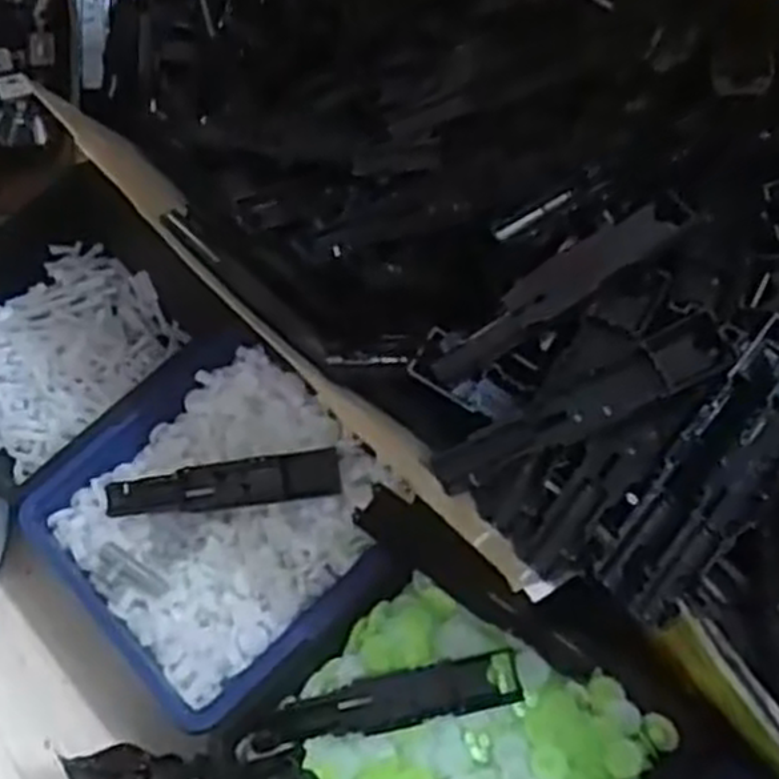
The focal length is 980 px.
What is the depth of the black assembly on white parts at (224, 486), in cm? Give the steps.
Endpoints: (106, 501), (340, 471)
Real span ≈ 11.9 cm
Apparent span = √((340 - 106)² + (501 - 471)²) = 236 px
Distance from the camera = focal length × real span / apparent span = 980 × 11.9 / 236 = 49.4 cm
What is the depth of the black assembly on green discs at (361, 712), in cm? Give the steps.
Endpoints: (234, 745), (519, 684)
Real span ≈ 12.8 cm
Apparent span = √((519 - 234)² + (745 - 684)²) = 291 px
Distance from the camera = focal length × real span / apparent span = 980 × 12.8 / 291 = 43.1 cm
